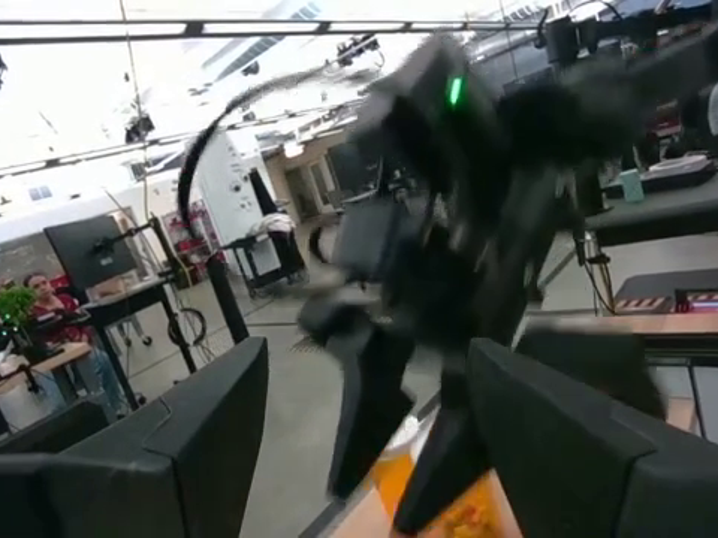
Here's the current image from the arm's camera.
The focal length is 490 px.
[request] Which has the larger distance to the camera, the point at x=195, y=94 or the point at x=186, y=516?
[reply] The point at x=195, y=94 is further.
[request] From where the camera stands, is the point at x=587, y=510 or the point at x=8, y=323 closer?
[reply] The closer one is the point at x=587, y=510.
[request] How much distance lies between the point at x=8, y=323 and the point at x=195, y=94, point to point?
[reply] 308 centimeters
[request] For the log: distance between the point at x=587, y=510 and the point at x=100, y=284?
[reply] Just about 322 centimeters.
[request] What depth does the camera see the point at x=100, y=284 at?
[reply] About 286 centimeters.
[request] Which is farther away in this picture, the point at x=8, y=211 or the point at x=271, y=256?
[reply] The point at x=271, y=256 is deeper.
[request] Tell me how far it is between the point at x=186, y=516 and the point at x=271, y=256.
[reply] 546 centimeters or so.
